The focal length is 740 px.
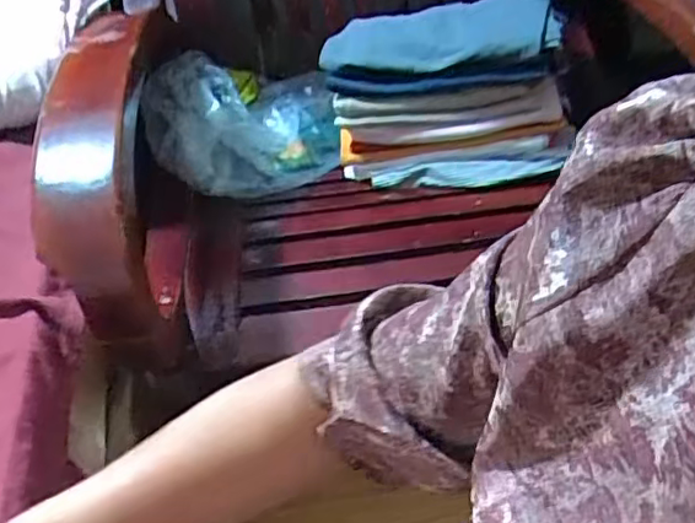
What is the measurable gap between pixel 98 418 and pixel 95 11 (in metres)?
0.457

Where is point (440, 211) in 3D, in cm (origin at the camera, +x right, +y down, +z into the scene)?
(11.0, -5.9, 87.7)

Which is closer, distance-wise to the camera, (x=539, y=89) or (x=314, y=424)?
(x=314, y=424)

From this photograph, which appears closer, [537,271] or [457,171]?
[537,271]

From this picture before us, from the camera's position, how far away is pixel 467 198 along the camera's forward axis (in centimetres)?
89.2

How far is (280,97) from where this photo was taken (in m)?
1.041

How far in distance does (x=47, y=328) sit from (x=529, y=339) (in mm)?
497

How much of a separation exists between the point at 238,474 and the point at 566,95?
2.558 ft

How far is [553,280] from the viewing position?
26.9 centimetres

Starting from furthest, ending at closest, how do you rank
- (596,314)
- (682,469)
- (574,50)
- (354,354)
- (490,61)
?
(574,50)
(490,61)
(354,354)
(596,314)
(682,469)

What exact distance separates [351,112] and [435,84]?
105 mm

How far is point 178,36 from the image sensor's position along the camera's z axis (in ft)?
3.378

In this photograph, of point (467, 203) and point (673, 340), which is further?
point (467, 203)

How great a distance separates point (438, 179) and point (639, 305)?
0.672m

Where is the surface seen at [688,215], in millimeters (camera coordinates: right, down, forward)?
(112, -15, 241)

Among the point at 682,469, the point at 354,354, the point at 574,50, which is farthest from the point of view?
the point at 574,50

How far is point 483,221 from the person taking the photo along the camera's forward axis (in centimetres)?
84.0

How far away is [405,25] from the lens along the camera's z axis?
3.069 feet

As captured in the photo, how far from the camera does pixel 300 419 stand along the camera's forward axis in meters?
0.429

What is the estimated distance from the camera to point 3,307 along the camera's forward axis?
64.9cm

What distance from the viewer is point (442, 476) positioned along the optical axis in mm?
382

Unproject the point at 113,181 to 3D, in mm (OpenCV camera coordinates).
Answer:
(-187, -64, 598)

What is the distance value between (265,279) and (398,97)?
27.2 centimetres
